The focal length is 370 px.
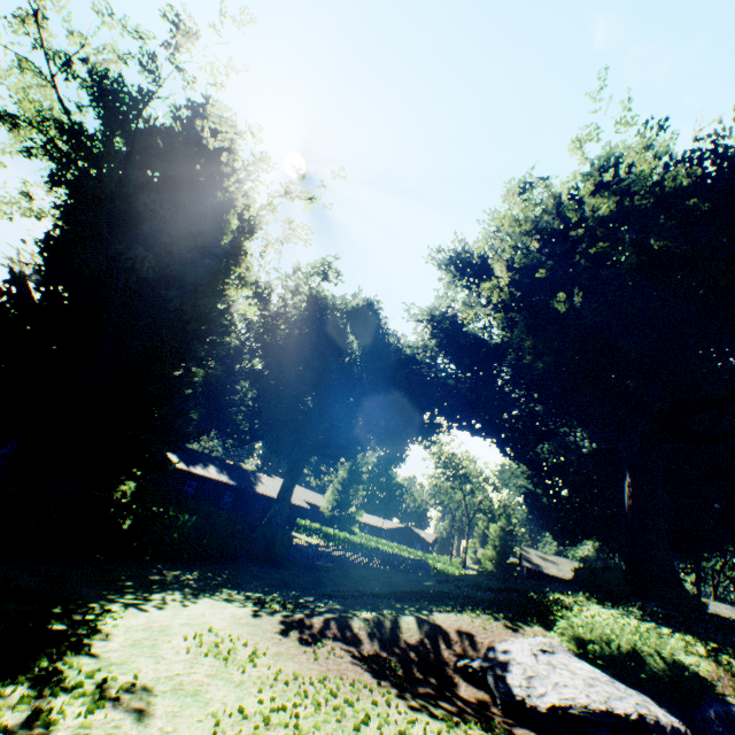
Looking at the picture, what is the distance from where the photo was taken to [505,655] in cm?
874

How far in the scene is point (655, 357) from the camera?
20.3 meters

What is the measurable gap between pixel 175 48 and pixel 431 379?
27.5 metres

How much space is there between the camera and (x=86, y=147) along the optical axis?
46.6 feet

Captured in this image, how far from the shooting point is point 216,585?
13.1 m

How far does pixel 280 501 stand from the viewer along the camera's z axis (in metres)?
38.0

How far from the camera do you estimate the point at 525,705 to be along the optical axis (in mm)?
7434

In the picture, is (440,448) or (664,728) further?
(440,448)

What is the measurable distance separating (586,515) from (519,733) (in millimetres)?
36195

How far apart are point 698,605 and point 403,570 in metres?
18.2

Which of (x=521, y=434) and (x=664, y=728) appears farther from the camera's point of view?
(x=521, y=434)

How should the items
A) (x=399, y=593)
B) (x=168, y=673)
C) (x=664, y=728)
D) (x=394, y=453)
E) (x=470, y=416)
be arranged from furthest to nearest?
(x=394, y=453) > (x=470, y=416) > (x=399, y=593) > (x=664, y=728) > (x=168, y=673)

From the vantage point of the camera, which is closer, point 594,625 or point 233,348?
point 594,625

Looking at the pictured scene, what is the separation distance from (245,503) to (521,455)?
30.6 m

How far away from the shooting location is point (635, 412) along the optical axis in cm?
2081

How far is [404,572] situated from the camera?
2766cm

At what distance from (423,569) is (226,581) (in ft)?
81.2

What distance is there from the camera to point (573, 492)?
35312 millimetres

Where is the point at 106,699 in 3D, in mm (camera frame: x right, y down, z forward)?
(-3030, 3856, 4262)

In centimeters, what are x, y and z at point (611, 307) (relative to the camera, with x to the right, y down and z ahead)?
(1498, -370, 2256)

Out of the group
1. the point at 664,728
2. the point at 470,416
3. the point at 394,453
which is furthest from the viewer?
the point at 394,453

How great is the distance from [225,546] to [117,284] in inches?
525

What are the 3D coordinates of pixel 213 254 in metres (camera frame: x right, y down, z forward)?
(-6.60, -4.84, 15.71)
